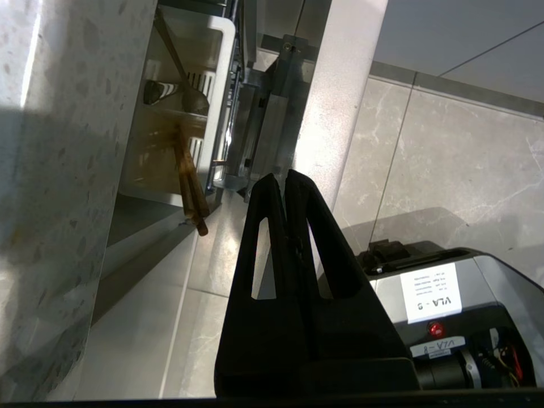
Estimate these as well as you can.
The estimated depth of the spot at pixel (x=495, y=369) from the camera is 79.5 centimeters.
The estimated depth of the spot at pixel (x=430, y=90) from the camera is 89.0 centimeters.
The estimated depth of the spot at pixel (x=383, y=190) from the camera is 92.6 centimeters.
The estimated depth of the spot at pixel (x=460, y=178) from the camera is 92.8 centimeters.
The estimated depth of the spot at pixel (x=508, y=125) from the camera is 91.1 centimeters.
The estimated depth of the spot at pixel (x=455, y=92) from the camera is 89.3 centimeters.
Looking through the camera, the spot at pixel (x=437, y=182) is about 92.8 centimeters away.
